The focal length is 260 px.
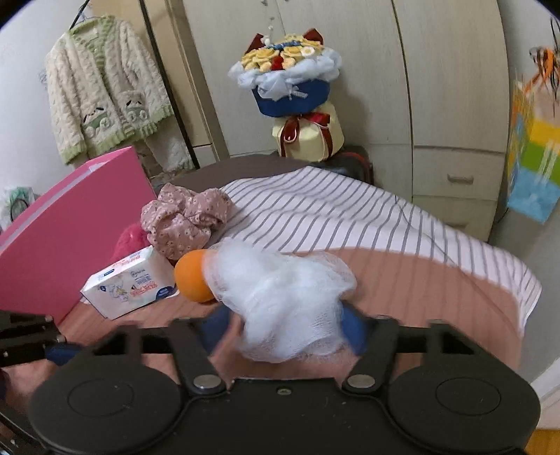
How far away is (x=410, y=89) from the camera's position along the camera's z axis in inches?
23.86

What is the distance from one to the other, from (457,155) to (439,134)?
0.321ft

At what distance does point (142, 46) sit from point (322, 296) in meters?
1.284

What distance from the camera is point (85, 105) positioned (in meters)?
0.691

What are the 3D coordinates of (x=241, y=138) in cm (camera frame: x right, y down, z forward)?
(-15.9, -42.3, 94.2)

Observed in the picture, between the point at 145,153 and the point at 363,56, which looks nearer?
the point at 363,56

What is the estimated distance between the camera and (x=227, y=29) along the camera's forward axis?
65.1cm

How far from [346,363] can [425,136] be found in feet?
2.634

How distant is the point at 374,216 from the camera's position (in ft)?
0.864

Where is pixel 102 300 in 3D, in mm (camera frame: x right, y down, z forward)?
(-161, 47, 189)

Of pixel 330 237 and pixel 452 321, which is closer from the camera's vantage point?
pixel 452 321

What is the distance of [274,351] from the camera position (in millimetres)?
126

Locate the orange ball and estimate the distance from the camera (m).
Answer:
(191, 277), 0.181 m

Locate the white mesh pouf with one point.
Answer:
[280, 298]

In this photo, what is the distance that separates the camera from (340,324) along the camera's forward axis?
12.4 cm

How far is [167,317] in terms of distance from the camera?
19.2 cm

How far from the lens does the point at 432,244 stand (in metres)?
0.195

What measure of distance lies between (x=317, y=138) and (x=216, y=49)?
1.795ft
